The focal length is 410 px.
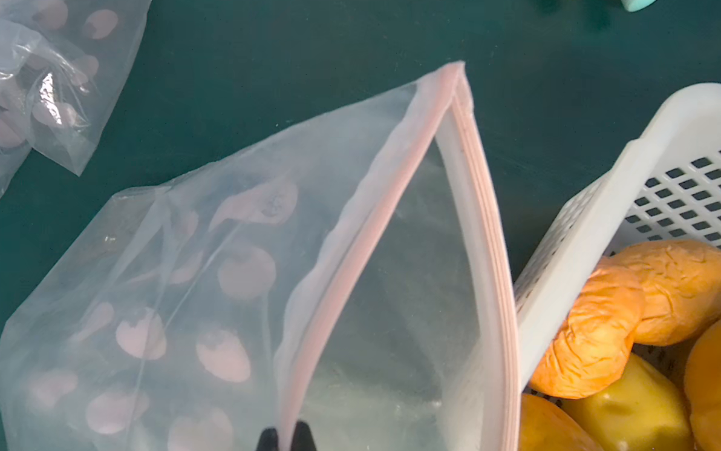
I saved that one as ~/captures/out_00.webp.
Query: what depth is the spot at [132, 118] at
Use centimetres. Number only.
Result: 24.8
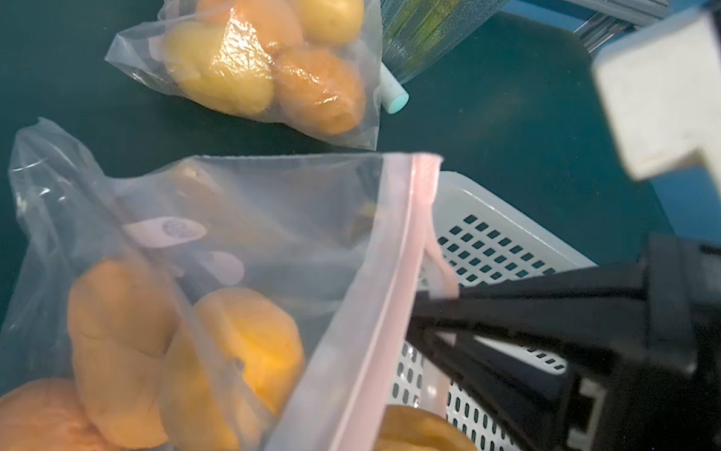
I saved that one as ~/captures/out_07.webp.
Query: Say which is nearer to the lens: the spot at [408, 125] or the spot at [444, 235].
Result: spot at [444, 235]
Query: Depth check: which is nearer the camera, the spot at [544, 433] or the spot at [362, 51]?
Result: spot at [544, 433]
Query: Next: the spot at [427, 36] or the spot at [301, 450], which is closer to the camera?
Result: spot at [301, 450]
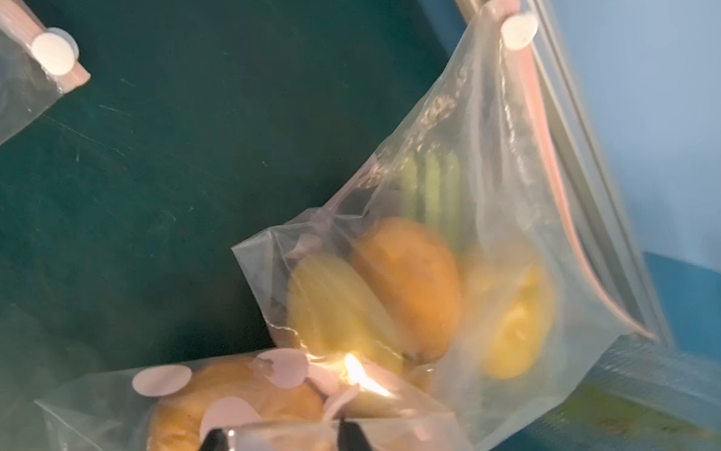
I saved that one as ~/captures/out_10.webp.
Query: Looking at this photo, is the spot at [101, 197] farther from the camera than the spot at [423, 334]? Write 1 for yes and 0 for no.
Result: 0
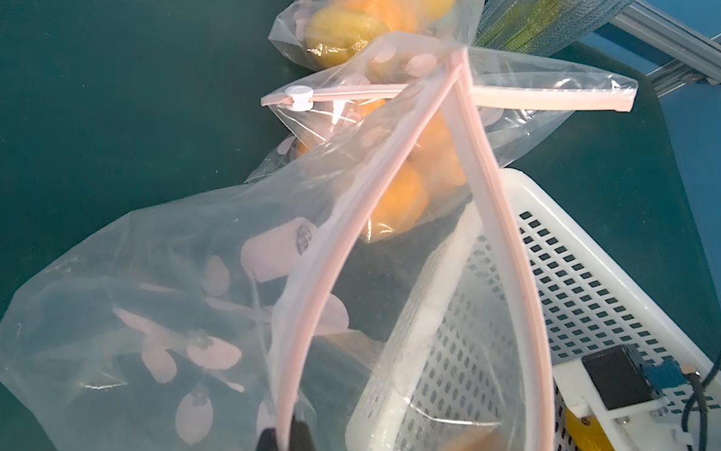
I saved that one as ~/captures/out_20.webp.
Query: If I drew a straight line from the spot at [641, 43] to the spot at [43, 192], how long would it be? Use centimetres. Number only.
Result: 79.8
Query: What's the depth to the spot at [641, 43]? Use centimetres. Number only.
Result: 67.7
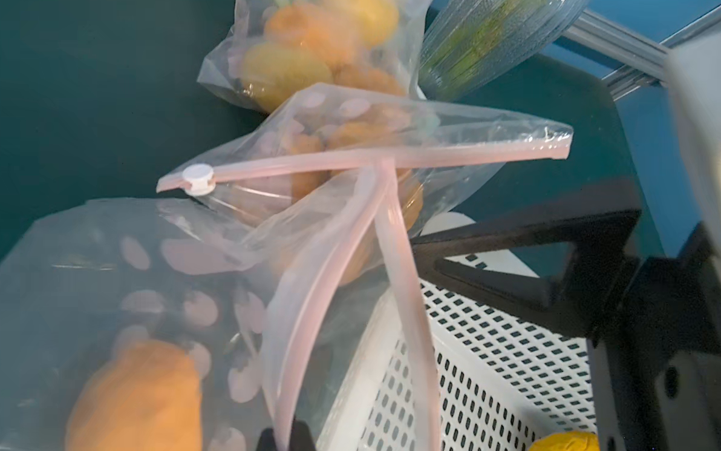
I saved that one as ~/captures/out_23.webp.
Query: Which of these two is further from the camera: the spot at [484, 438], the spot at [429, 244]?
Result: spot at [484, 438]
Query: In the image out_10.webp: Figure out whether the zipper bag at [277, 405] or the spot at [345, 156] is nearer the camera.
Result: zipper bag at [277, 405]
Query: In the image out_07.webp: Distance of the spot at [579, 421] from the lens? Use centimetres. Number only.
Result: 13.6
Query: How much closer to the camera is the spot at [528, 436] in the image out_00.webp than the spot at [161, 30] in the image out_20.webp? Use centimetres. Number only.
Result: 4.5
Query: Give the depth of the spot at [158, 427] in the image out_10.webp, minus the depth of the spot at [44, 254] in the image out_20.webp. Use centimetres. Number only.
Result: -8.4
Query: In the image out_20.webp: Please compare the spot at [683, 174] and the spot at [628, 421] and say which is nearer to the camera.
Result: spot at [628, 421]
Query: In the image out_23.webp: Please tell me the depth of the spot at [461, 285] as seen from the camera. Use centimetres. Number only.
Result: 18.7
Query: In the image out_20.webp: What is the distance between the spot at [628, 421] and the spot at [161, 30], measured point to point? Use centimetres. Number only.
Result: 40.7
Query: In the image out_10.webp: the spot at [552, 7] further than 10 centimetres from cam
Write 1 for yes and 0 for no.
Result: 1
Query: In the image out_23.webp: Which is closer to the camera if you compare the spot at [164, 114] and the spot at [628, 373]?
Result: spot at [628, 373]
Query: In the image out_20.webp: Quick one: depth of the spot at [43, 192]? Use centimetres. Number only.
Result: 23.6
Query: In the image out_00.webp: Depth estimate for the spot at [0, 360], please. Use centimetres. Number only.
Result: 21.3
